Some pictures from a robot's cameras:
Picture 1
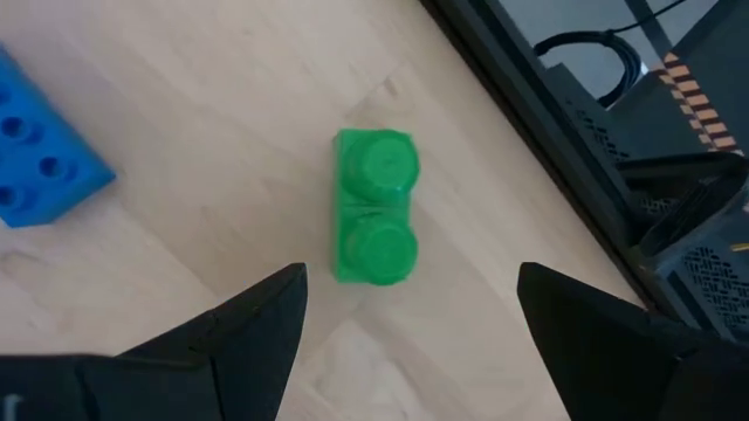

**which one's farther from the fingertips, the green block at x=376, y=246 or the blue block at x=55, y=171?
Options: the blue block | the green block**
the blue block

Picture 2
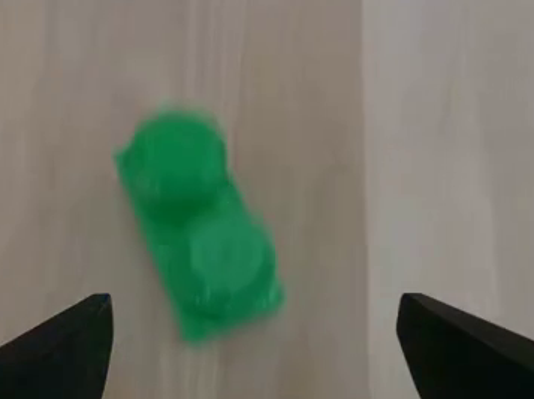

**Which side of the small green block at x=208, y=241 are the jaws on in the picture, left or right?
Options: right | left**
right

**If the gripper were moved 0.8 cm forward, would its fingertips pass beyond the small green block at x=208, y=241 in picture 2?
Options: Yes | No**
No

